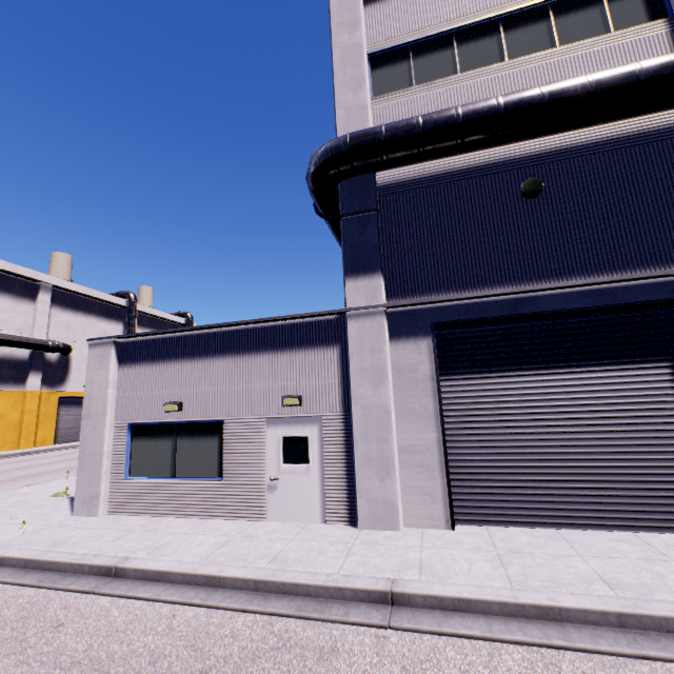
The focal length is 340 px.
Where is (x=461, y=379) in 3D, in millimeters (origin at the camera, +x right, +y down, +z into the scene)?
(2874, 982, 7762)

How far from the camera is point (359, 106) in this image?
912 centimetres

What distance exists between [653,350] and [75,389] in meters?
42.9

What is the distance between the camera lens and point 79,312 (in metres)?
35.1

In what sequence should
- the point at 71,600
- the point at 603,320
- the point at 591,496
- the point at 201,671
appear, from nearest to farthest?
the point at 201,671
the point at 71,600
the point at 591,496
the point at 603,320

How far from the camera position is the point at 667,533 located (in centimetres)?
636

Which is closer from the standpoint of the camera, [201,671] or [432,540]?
[201,671]

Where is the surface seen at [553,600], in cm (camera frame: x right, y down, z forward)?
(286, 348, 445)

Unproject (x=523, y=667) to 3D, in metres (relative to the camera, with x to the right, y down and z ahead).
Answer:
(2.09, 3.69, 3.76)

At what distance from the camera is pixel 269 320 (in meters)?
8.74

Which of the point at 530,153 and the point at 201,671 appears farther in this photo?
the point at 530,153

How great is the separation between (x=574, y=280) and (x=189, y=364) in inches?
381

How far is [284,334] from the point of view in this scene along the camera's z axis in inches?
346

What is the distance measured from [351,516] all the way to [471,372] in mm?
4259

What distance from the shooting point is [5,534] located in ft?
26.5

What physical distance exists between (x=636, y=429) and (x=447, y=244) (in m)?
5.44

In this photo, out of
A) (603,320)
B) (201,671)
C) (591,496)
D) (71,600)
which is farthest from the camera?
(603,320)

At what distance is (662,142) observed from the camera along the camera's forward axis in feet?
23.8

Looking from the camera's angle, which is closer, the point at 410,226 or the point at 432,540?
the point at 432,540

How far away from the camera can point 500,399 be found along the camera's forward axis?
7480 millimetres

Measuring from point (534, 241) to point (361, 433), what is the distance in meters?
5.82

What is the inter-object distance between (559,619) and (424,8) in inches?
540

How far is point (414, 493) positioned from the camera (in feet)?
24.1
